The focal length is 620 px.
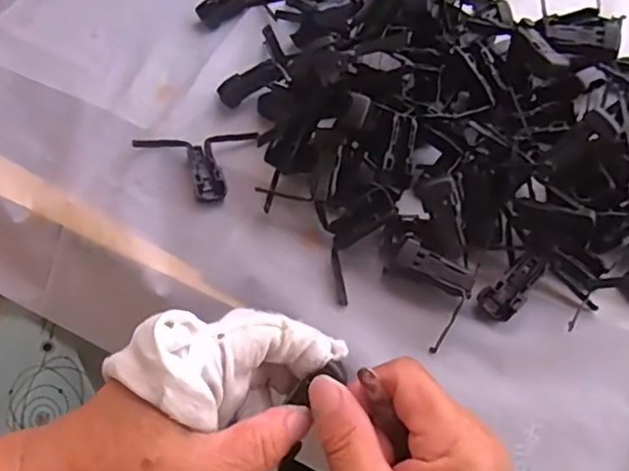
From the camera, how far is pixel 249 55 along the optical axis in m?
0.471

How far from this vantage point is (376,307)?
37.3 centimetres

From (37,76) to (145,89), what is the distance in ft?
0.255

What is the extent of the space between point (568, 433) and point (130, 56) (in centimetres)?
39.2

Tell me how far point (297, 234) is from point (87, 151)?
0.522 ft

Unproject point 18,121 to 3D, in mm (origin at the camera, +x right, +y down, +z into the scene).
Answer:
(-213, -82, 436)

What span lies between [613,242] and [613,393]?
93mm

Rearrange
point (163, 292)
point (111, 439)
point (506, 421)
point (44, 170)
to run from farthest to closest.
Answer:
point (44, 170) > point (163, 292) > point (506, 421) > point (111, 439)

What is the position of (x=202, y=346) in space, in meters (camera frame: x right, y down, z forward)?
(-0.045, 0.044, 0.242)

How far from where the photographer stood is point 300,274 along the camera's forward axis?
37.8 centimetres

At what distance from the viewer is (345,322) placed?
0.365 metres

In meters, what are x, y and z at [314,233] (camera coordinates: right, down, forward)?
(-0.001, -0.001, 0.393)

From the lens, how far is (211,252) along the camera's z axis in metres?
0.386

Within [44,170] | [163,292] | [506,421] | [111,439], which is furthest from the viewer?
[44,170]

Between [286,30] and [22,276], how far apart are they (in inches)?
10.55

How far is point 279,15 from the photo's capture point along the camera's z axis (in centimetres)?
48.7

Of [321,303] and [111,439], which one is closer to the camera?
[111,439]

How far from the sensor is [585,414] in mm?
340

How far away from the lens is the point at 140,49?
478 millimetres

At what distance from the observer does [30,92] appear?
443 millimetres

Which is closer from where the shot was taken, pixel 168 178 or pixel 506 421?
pixel 506 421

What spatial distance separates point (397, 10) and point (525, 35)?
9.2 cm

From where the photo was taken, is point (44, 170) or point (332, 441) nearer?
point (332, 441)
